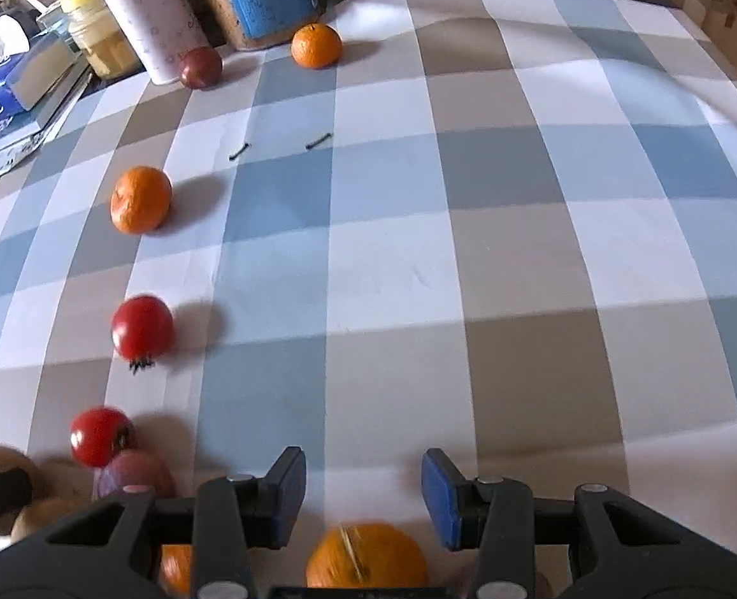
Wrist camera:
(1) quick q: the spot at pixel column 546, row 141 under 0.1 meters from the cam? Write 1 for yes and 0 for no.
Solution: 0
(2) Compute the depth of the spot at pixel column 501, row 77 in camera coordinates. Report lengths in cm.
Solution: 29.2 centimeters
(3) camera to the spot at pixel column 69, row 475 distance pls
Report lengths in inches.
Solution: 8.2 inches
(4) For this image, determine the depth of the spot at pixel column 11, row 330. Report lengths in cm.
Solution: 27.0 centimeters
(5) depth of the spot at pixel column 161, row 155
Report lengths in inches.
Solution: 12.6 inches
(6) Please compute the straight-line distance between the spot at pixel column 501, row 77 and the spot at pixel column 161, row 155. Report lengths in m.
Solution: 0.248 meters
